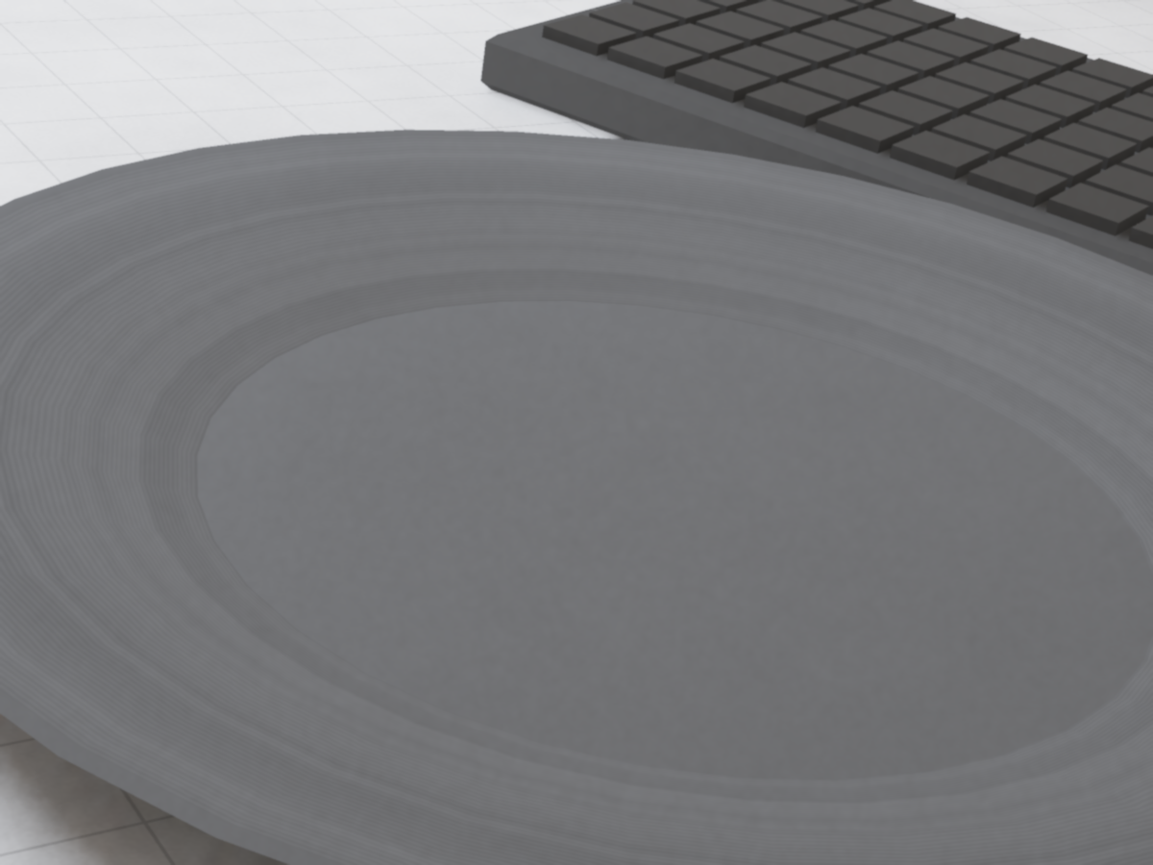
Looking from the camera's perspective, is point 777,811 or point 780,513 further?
point 780,513

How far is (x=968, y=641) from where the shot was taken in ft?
1.159

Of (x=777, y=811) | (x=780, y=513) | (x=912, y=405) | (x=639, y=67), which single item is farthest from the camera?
(x=639, y=67)

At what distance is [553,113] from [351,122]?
2.04 inches

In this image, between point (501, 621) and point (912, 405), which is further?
point (912, 405)

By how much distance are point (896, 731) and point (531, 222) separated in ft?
0.548

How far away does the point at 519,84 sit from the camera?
1.831ft

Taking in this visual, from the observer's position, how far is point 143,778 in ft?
0.897

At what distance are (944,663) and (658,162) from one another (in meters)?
0.172

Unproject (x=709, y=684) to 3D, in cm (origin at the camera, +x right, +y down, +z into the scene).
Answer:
(1.9, 3.5, 33.3)

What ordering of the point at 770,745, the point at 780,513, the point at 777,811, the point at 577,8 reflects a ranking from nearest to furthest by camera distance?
the point at 777,811, the point at 770,745, the point at 780,513, the point at 577,8

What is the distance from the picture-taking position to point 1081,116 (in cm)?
56.0

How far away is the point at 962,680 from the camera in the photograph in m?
0.343

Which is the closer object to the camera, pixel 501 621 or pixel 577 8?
pixel 501 621

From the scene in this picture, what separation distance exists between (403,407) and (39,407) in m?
0.063

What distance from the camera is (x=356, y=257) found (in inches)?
17.35

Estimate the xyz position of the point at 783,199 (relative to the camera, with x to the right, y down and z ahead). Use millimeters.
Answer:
(42, -48, 483)

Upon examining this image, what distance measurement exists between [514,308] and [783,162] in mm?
105

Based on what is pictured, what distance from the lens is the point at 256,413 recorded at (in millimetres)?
388

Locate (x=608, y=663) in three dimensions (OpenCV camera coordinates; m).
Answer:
(0.005, 0.033, 0.334)

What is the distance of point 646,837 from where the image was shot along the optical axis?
0.286 meters

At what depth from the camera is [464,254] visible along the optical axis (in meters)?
0.451

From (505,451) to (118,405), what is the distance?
0.206 ft
